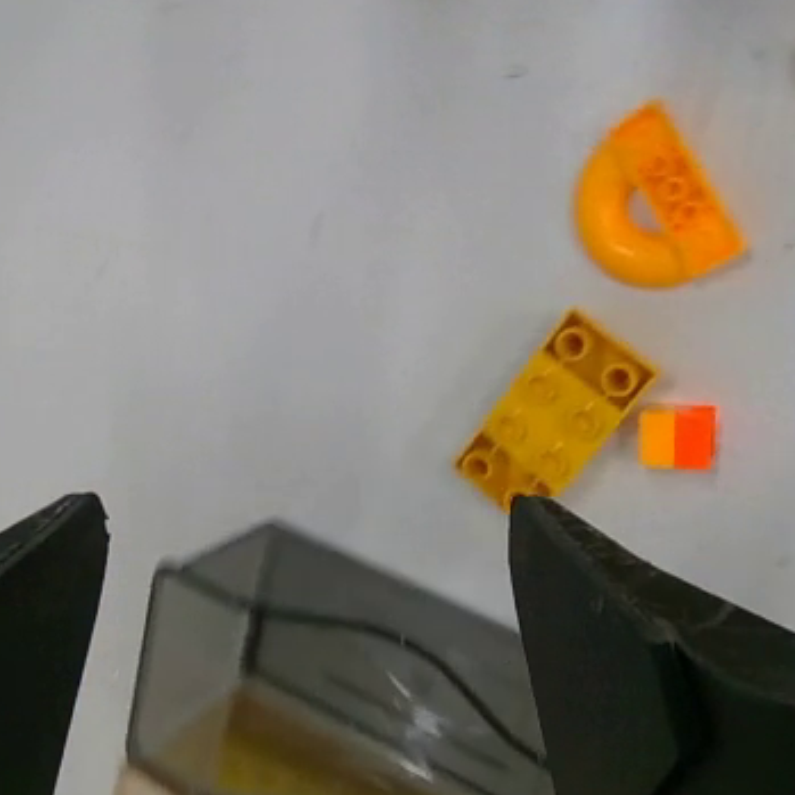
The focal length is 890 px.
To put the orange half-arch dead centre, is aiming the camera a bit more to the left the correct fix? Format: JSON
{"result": "no"}
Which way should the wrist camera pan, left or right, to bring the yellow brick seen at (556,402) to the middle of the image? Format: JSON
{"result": "right"}
